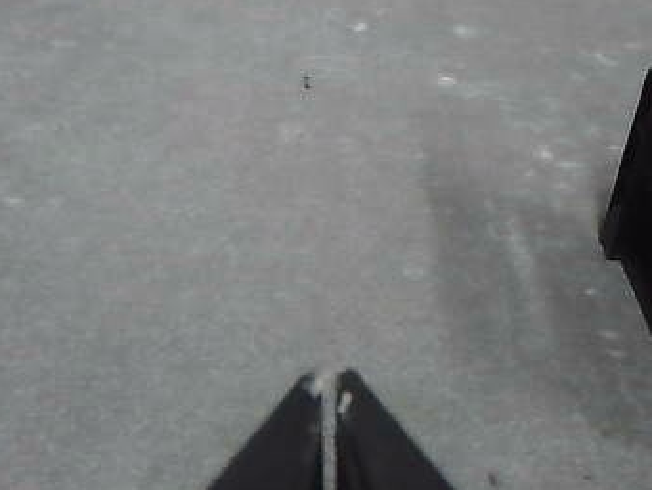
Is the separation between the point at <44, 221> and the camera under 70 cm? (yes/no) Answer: Yes.
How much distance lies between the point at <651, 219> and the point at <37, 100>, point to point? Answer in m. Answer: Approximately 0.298 m.
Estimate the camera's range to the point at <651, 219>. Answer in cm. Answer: Approximately 31.8 cm.
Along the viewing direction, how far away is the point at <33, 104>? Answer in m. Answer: Approximately 0.434 m.
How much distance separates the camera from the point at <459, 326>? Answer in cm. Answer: Approximately 31.4 cm.
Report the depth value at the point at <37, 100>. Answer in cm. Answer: Approximately 43.8 cm.
